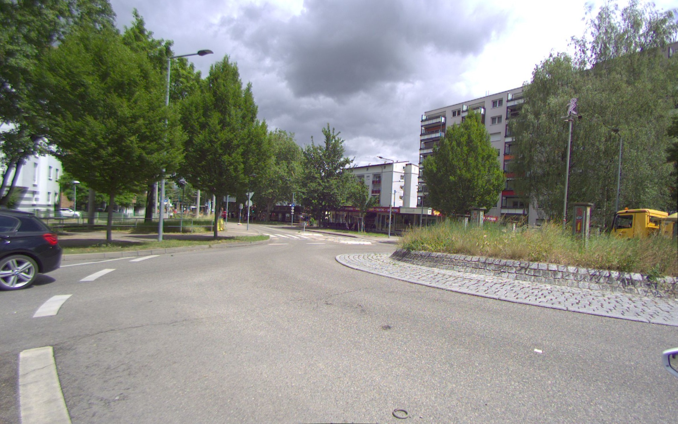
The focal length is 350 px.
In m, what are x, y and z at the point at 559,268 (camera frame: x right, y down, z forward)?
(4.67, 1.10, 7.45)

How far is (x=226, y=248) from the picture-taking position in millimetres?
14441

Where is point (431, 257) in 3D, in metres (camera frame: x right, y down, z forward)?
(2.51, 1.14, 9.67)

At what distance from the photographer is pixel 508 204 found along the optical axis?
190ft

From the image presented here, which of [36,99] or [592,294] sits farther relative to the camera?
[36,99]

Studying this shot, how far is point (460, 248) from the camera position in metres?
9.41

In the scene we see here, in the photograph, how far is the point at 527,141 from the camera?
35679 mm

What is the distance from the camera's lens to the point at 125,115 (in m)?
10.9

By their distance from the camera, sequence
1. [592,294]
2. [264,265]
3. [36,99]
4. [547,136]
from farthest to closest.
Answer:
[547,136] → [36,99] → [264,265] → [592,294]

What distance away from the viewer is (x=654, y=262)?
713 centimetres

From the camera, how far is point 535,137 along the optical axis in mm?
32248

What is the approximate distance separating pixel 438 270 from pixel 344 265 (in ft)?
8.27

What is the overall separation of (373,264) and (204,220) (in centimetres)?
2424

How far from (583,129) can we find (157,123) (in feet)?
95.0

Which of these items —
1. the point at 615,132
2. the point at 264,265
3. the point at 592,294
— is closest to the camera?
the point at 592,294

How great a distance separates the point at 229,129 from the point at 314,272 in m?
11.0

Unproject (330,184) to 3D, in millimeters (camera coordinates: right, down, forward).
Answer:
(-1496, -4025, 48469)

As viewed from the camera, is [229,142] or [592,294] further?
[229,142]

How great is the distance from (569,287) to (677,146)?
957 inches

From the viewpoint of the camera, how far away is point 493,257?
8337 mm

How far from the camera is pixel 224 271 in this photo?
26.6 ft

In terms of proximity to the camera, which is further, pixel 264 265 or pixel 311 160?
pixel 311 160

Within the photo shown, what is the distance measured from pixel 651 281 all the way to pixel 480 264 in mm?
3129
